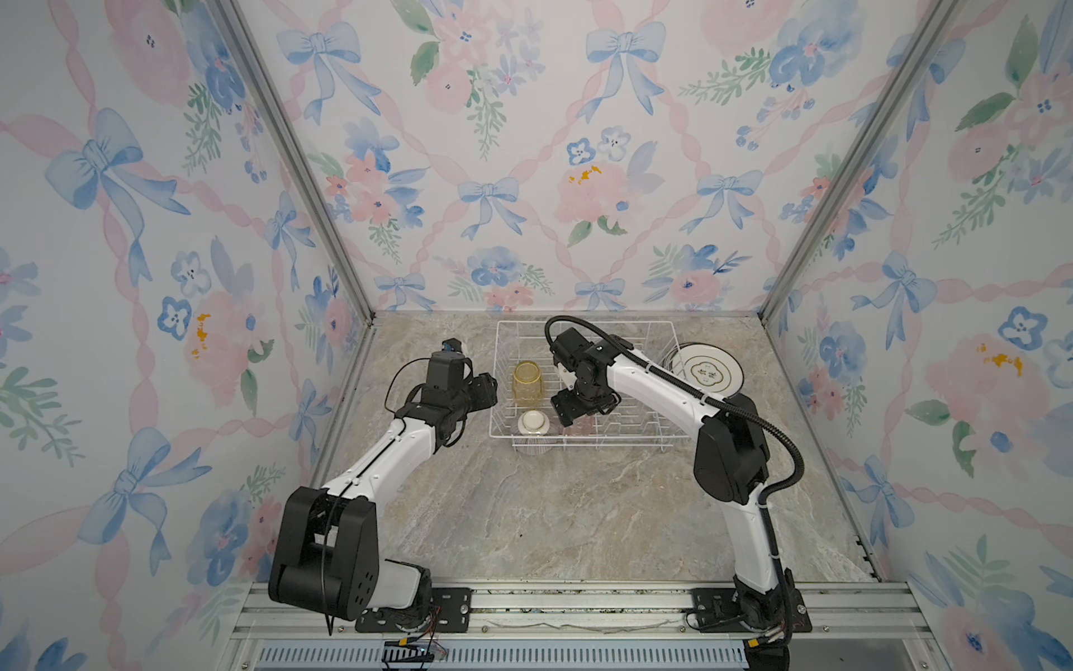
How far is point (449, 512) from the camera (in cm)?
87.0
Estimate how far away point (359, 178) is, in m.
0.944
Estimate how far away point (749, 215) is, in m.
1.021
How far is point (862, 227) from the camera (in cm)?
89.8
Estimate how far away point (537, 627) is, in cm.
74.2
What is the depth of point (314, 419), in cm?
99.0
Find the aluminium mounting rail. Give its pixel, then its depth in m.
(879, 613), 0.769 m
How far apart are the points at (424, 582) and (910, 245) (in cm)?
105.9
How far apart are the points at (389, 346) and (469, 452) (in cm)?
41.2
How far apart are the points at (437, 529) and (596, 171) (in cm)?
84.3
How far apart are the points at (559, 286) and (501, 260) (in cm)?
18.2
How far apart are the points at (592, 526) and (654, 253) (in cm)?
70.2
